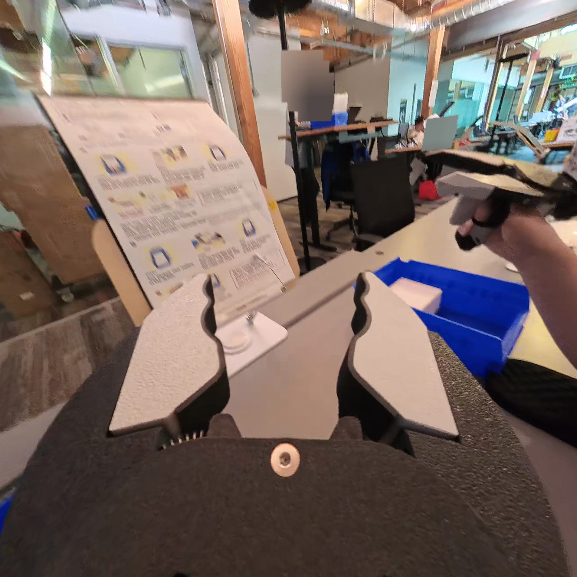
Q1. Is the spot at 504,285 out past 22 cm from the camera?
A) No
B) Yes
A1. B

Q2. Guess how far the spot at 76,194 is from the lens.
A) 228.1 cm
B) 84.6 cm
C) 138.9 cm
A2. A

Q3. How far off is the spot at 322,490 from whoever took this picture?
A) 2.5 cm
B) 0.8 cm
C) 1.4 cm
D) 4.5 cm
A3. D

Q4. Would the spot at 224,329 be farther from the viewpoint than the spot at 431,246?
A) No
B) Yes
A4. A

